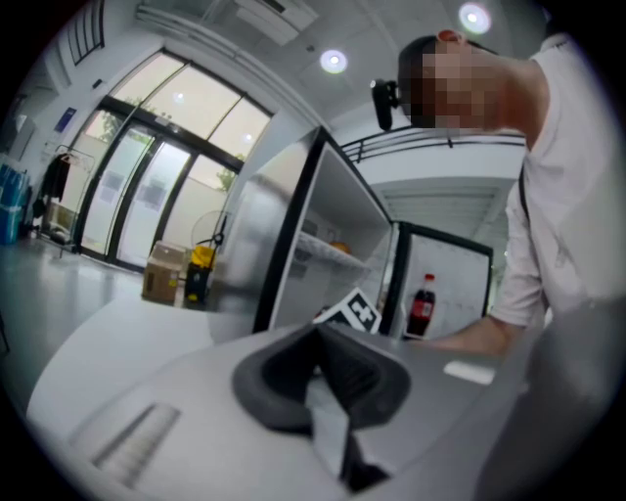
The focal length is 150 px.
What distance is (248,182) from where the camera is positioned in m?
0.41

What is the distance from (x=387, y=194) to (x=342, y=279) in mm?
2455

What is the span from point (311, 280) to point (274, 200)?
35.1 cm

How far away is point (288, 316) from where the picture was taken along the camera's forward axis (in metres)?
0.46

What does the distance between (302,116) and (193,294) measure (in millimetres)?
4734

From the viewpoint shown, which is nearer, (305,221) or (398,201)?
(305,221)

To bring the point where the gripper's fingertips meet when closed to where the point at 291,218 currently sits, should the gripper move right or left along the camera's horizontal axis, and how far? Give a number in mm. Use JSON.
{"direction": "left", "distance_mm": 38}

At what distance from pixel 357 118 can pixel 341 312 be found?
4554 mm

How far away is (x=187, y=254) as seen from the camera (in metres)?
2.18

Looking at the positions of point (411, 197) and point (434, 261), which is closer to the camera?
point (434, 261)

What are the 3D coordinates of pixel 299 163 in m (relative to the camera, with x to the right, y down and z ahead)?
(-0.022, -0.133, 0.205)

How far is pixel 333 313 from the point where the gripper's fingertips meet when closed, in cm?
8.4

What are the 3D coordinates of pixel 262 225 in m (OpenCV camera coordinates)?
(-0.082, -0.040, 0.225)

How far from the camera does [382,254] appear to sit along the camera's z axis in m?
0.46

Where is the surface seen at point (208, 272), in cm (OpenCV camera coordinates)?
(-166.6, 34.4, 202.8)

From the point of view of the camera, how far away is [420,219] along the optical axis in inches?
105.43

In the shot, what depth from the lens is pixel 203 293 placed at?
1966 millimetres

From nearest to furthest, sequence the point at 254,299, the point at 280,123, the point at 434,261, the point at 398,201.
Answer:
the point at 254,299
the point at 434,261
the point at 398,201
the point at 280,123

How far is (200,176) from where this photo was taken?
2183 mm

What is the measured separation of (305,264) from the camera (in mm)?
494

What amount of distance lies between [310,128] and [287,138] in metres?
0.98

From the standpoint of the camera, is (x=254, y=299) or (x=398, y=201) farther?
(x=398, y=201)

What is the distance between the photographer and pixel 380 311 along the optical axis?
421 millimetres

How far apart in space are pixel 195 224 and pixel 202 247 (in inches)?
23.22

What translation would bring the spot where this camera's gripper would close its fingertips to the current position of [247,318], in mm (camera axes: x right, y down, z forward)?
(-98, 39, 70)

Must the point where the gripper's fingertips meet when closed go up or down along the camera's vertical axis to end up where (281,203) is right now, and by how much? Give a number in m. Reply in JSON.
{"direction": "up", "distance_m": 0.123}

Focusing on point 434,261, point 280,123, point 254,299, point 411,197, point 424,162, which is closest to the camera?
point 254,299
